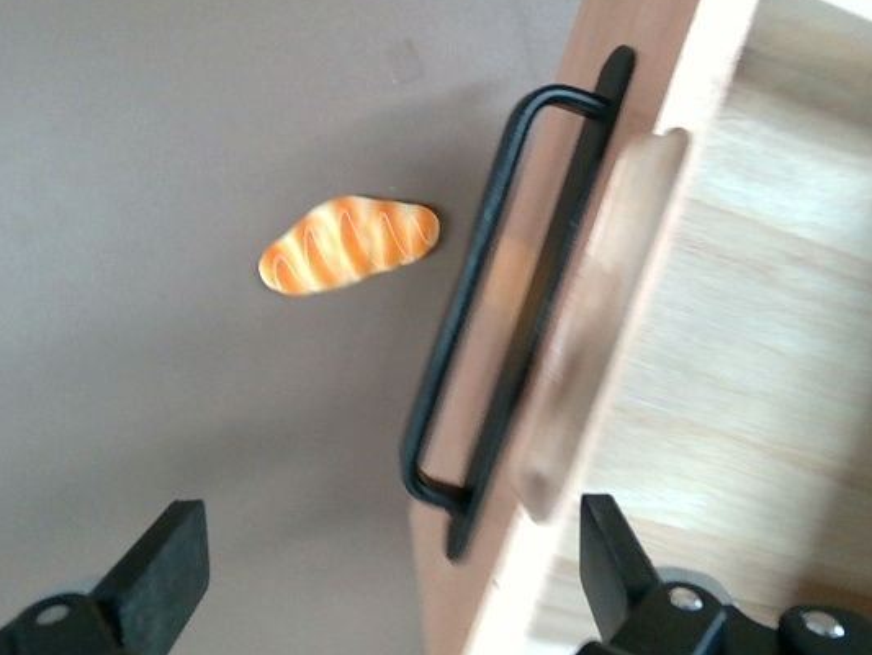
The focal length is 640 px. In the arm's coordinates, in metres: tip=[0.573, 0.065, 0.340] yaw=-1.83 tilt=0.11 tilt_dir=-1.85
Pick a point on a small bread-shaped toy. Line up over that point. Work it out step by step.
Small bread-shaped toy: pixel (347, 246)
Where the gripper would land: (372, 275)
Gap right in the image ≈ -0.017 m
Gap up in the image ≈ 0.022 m
Image right, in the arm's axes = (cos(yaw), sin(yaw)) = (cos(-1.83), sin(-1.83)) = (-0.256, -0.967)
Image up, in the arm's axes = (-sin(yaw), cos(yaw)) = (0.967, -0.256)
Move = gap right × image right + gap up × image up = -0.017 × (-0.256, -0.967) + 0.022 × (0.967, -0.256) = (0.026, 0.011) m
Target = tip + move = (0.573, 0.065) + (0.026, 0.011) = (0.599, 0.076) m
Length of the move = √(0.026² + 0.011²) = 0.028 m
Lined up before moving (within 0.02 m)? 0.028 ≥ 0.02, so no
